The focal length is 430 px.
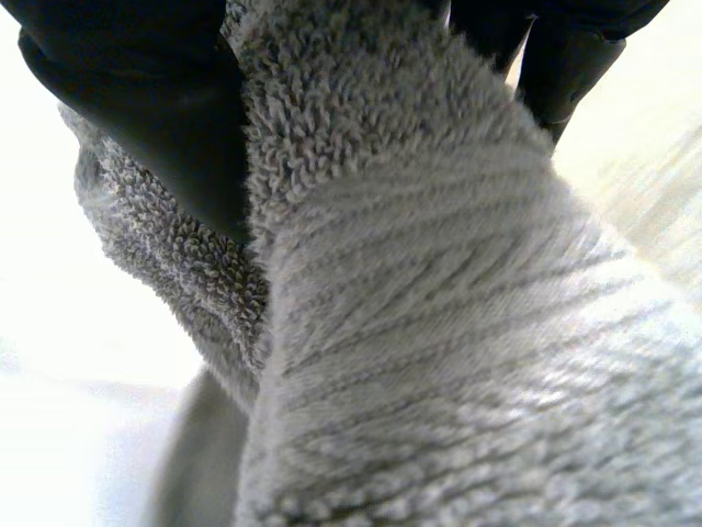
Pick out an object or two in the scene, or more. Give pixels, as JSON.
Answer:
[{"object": "towel", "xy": [439, 331]}]

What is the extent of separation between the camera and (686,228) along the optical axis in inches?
20.86

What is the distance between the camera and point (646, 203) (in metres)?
0.56

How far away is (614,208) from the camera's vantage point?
1.886 feet

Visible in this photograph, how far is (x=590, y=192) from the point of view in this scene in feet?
1.94

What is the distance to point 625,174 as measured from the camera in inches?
22.71

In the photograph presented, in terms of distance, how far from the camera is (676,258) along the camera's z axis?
0.53 metres
